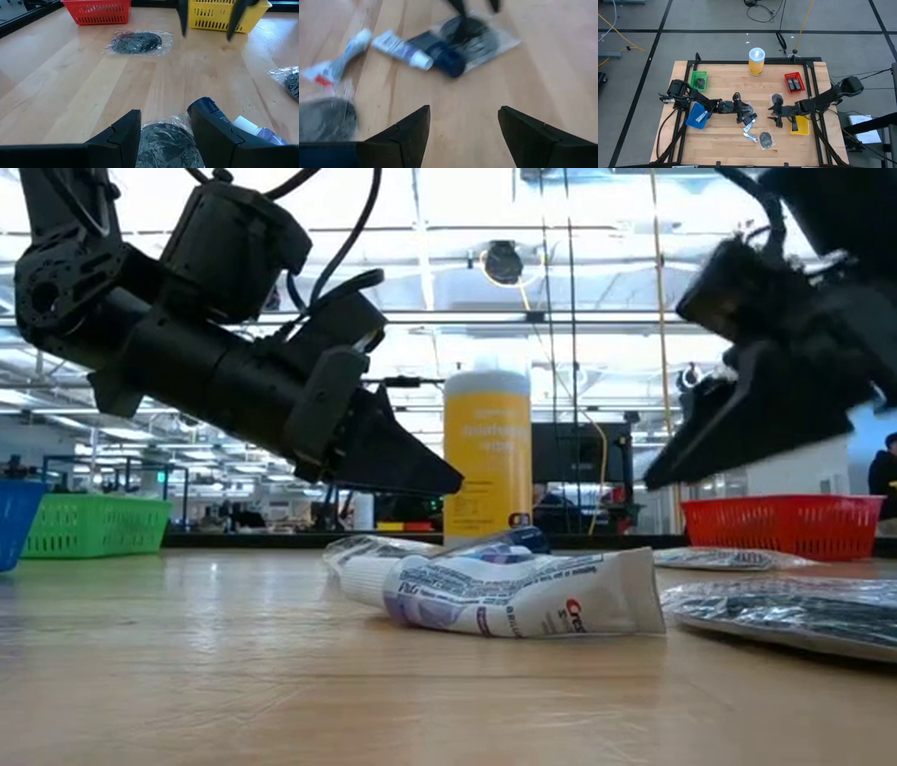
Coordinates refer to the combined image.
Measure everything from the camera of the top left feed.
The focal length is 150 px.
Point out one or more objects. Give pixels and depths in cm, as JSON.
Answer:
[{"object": "round dark grey packet", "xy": [163, 139], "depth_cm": 14.7}]

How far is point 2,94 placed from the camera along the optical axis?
0.206 m

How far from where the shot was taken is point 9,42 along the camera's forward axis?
1.043ft

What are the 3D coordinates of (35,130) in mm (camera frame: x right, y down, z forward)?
(-122, 50, 163)

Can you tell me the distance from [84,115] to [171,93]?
10.8 centimetres

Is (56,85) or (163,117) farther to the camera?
(56,85)

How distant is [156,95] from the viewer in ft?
0.641

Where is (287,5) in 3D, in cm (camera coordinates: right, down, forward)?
(36.3, -20.6, 39.9)

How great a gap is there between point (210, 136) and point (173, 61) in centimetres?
18.7

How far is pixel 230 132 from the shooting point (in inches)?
2.64

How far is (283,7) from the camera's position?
0.403 metres

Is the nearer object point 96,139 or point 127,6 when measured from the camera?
point 96,139

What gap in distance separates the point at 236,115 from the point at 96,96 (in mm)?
171

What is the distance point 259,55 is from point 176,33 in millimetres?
159

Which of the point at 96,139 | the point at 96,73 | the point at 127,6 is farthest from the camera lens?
the point at 127,6

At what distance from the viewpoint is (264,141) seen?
60 mm

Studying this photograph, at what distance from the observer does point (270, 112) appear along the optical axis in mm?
171

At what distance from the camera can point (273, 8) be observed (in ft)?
1.342
